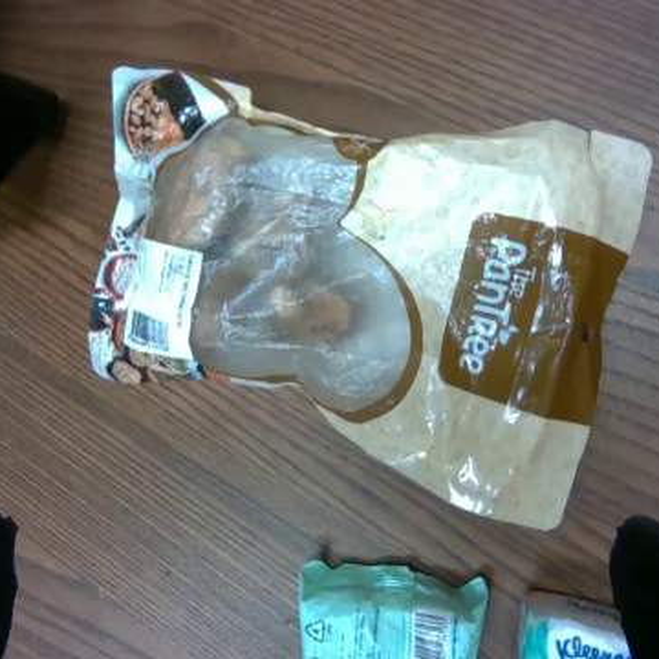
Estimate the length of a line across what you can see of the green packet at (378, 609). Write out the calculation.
True size ≈ 7.8 cm
Opposite edges: (301, 609), (486, 609)
Size in pixels = 486 − 301 = 185 px
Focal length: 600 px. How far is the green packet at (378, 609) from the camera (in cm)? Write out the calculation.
Depth = focal length × true size / size in pixels = 600 × 7.8 / 185 = 25.3 cm
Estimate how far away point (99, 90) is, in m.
0.30
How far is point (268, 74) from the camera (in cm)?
27.7
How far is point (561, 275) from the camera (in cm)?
22.0
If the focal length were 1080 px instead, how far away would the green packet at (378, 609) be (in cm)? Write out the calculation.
Depth = focal length × true size / size in pixels = 1080 × 7.8 / 185 = 45.5 cm
